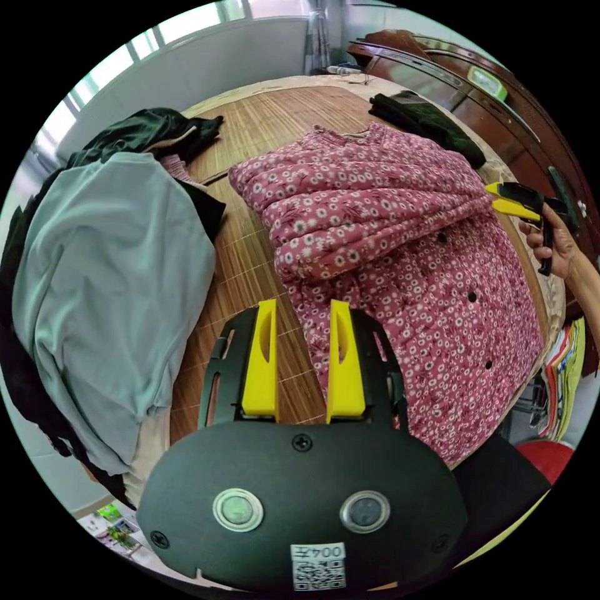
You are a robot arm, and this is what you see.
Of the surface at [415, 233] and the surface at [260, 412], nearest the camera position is the surface at [260, 412].
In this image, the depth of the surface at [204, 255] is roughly 9.5 inches.
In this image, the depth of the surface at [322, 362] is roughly 8.4 inches.
